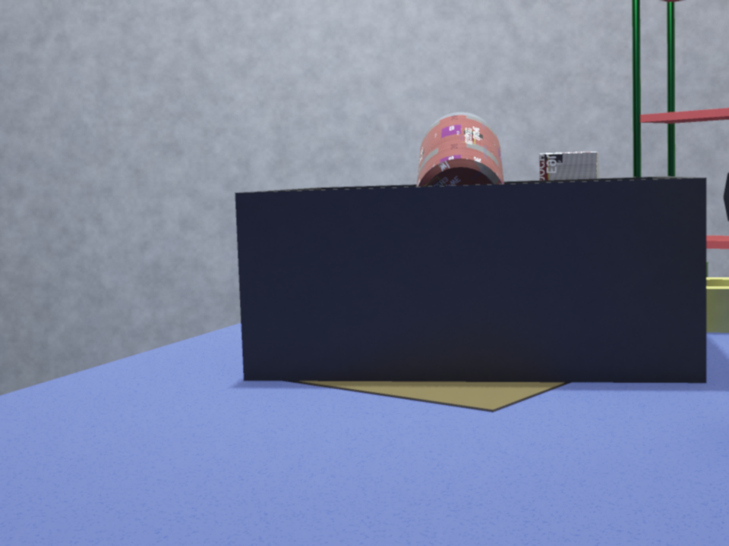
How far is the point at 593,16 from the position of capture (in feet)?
11.443

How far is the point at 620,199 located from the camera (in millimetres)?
806

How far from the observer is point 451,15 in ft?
11.438

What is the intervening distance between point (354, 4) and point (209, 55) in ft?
1.800

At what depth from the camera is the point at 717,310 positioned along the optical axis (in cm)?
105.1

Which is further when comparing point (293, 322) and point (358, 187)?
point (358, 187)

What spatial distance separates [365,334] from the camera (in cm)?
85.7

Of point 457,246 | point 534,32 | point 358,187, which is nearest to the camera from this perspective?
point 457,246

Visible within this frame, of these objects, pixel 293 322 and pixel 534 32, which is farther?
pixel 534 32

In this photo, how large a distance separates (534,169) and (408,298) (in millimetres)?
2783

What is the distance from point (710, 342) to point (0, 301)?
10.110ft

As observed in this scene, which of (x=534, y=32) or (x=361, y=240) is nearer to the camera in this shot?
(x=361, y=240)

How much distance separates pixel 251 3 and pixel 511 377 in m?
2.894

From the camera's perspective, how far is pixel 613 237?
0.810 m

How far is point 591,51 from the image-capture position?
350.0 cm

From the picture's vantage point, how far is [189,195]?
3546mm

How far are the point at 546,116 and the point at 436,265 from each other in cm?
280.3

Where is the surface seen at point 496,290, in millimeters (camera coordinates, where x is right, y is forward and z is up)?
(112, 832, -15)

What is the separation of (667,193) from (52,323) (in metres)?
3.132

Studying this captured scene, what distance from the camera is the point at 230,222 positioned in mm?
3556

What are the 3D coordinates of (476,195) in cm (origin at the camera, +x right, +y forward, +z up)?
(9.5, 82.7, 6.6)

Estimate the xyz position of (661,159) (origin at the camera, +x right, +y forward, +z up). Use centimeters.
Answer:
(107.8, 353.7, 41.2)

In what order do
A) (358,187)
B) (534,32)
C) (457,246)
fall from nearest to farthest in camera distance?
(457,246)
(358,187)
(534,32)
